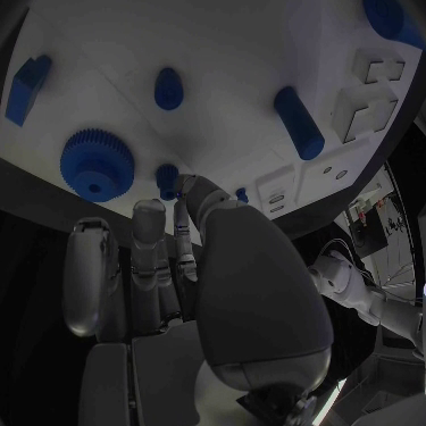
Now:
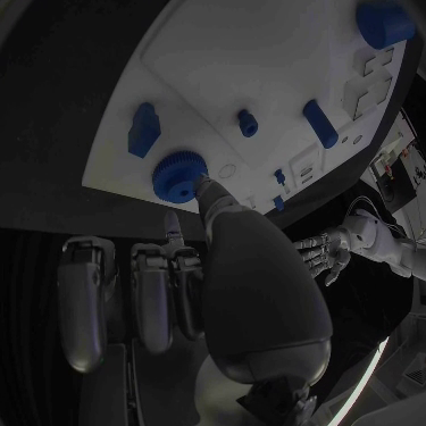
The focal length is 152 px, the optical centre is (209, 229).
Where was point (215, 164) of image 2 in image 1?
[147, 160]
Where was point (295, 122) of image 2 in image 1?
[263, 118]
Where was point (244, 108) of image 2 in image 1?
[169, 68]
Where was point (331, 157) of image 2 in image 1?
[307, 188]
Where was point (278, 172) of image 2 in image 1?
[241, 191]
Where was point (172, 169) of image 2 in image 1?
[79, 153]
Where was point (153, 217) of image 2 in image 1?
[83, 214]
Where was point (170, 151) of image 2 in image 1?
[83, 129]
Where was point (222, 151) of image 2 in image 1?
[154, 142]
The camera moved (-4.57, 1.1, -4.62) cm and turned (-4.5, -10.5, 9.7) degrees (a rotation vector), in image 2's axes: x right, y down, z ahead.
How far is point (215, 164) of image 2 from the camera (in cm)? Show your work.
Match in image 1: (147, 160)
Lens distortion: too large to triangulate
Depth ≈ 17.1 cm
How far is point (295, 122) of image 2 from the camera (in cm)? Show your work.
Match in image 1: (263, 118)
Lens distortion: too large to triangulate
Depth ≈ 12.5 cm
